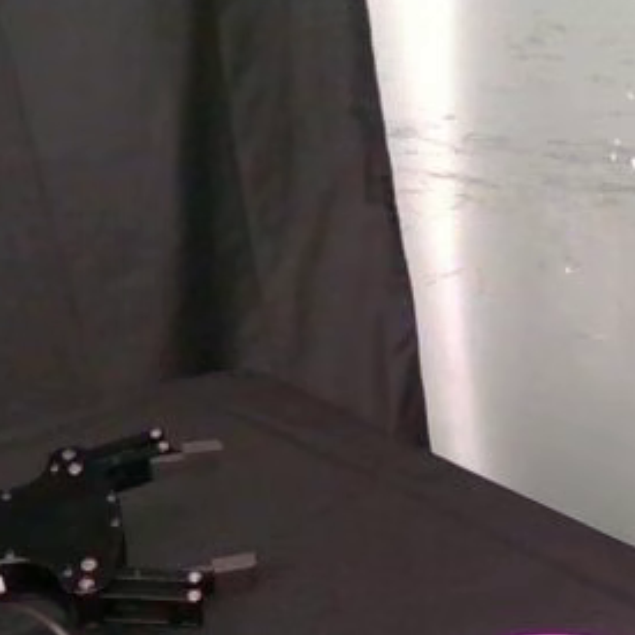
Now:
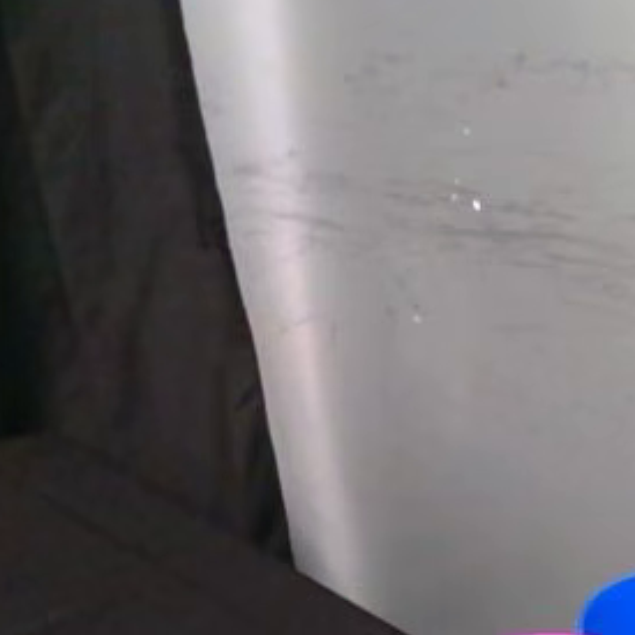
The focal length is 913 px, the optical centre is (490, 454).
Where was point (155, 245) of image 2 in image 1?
[330, 201]
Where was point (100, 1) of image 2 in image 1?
out of view
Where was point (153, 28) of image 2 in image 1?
[338, 1]
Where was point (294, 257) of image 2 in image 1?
[446, 213]
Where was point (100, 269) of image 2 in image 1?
[282, 222]
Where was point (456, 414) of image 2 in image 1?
[602, 359]
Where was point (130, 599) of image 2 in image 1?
[360, 504]
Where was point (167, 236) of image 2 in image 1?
[340, 193]
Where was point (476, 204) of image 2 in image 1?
out of view
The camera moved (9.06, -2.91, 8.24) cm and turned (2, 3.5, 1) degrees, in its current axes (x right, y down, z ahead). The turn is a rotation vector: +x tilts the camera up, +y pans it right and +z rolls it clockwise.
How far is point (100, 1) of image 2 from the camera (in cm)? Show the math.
Match in image 1: out of view, so can't triangulate
Depth by eye ≈ 77.6 cm
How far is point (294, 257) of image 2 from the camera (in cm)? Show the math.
Match in image 1: (446, 213)
Lens distortion: small
Corrected for the turn = (446, 213) rotated by (-2, -3.5, -1) degrees = (387, 247)
Shift in x = 387 - 294 = 93 px
Pixels from centre = 387 - 490 = -103 px
Depth = (focal length · move right - pixels from centre · move ahead) / shift = (913 · 9.06 - (-103) · 8.24) / 93 = (8271.78 - (-848.72)) / 93 = 9120.5 / 93 = 98.1 cm
